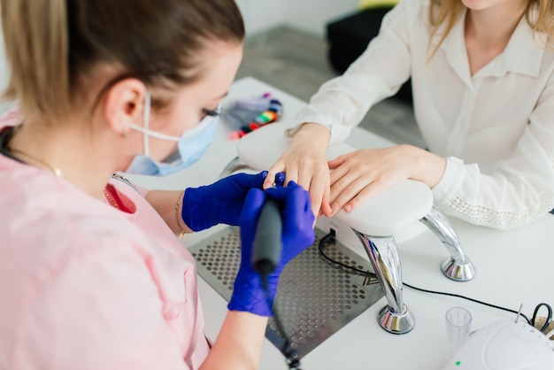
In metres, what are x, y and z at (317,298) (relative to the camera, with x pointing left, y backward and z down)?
(-0.07, -0.89, 0.20)

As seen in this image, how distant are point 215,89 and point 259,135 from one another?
0.38m

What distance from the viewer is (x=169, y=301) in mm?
624

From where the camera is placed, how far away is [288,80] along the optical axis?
344 cm

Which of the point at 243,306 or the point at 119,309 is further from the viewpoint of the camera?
the point at 243,306

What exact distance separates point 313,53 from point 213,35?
3342mm

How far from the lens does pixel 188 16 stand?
0.56 metres

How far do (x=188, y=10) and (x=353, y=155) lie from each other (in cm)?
46

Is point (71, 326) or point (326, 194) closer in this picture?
point (71, 326)

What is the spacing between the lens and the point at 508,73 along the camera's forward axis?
1125 millimetres

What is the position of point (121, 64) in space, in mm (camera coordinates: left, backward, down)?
(168, -558, -130)

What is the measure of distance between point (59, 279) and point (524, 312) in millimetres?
717

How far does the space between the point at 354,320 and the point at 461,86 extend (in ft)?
2.19

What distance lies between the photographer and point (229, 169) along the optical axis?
3.58ft

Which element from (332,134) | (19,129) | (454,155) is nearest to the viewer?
(19,129)

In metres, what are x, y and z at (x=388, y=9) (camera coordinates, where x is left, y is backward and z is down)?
(-0.68, -3.19, -1.08)

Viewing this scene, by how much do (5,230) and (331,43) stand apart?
2.90 metres

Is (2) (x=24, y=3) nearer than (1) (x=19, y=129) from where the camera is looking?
Yes

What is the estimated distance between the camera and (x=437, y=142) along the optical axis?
4.34 feet

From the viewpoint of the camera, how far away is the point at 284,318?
85cm

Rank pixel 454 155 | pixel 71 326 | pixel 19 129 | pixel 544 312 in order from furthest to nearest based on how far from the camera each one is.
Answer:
1. pixel 454 155
2. pixel 544 312
3. pixel 19 129
4. pixel 71 326

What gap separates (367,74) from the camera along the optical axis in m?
1.26

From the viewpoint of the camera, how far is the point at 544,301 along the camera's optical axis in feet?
2.84
